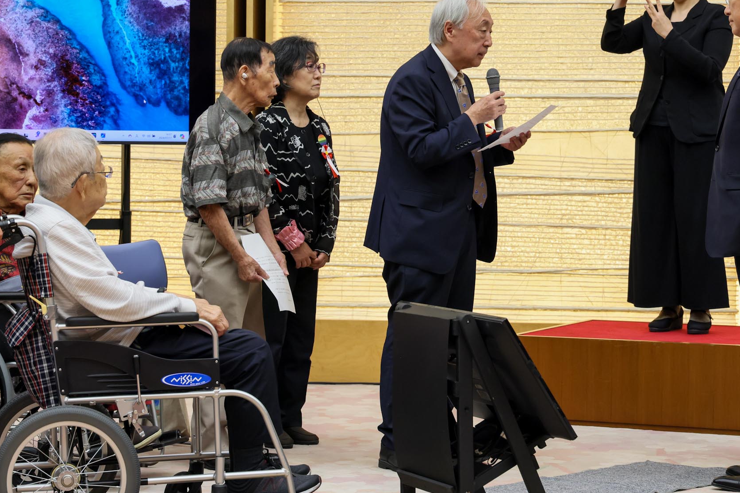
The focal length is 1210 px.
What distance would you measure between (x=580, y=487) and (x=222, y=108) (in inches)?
67.2

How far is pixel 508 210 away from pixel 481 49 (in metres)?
2.28

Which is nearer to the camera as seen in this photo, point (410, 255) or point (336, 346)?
point (410, 255)

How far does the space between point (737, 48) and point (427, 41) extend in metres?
1.54

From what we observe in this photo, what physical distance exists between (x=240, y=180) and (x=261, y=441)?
117 centimetres

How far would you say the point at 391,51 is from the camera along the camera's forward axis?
6103 mm

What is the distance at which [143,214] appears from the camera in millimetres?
6250

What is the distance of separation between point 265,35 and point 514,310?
1.89 metres

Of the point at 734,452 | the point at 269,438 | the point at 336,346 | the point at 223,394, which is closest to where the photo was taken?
the point at 223,394

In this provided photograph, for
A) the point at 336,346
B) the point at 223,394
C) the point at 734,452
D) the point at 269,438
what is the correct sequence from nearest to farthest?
the point at 223,394, the point at 269,438, the point at 734,452, the point at 336,346

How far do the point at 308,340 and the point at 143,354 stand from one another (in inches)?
65.5

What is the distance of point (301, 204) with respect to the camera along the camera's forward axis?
179 inches

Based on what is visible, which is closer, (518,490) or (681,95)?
(518,490)

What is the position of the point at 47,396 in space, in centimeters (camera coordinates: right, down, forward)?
(-82, 38, 309)

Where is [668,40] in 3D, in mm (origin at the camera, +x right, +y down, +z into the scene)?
(1095, -755, 4393)

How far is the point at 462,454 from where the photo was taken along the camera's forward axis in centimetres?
292

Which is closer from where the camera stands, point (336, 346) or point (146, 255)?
point (146, 255)

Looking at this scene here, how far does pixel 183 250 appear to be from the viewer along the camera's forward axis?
13.7 ft

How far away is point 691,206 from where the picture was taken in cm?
455

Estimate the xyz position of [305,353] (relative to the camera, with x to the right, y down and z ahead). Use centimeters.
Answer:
(-25, 41, 463)

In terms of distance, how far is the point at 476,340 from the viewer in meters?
2.92

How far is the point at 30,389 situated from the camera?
312cm

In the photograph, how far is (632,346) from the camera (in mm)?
4583
